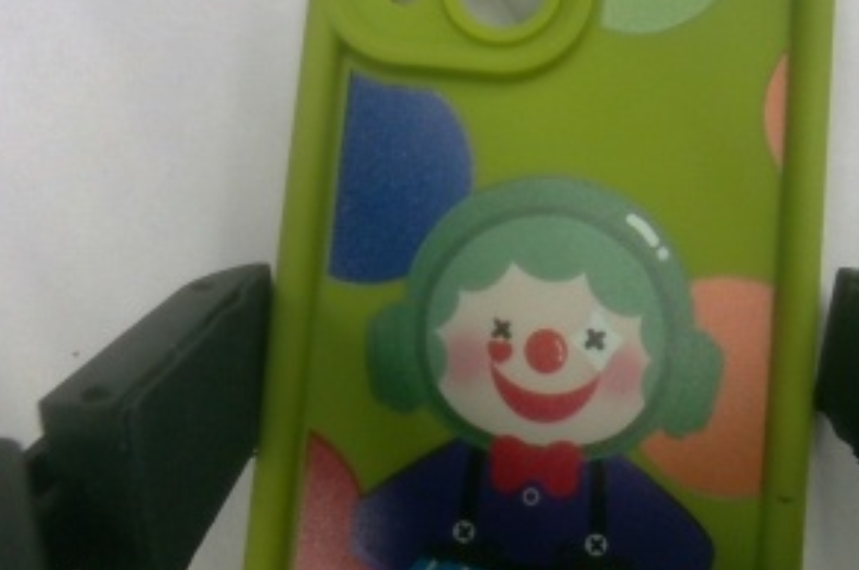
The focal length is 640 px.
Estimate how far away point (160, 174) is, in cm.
10.4
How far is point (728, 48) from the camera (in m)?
0.094
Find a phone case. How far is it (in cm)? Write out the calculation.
Position in the image: (545, 304)
Endpoints: (284, 237), (816, 262)
Span in the image = √((816 − 284)² + (262 − 237)²) = 533 px
Real span ≈ 7.5 cm
Distance from the camera = focal length × real span / span in the image = 640 × 7.5 / 533 = 9.0 cm
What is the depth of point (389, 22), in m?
0.094
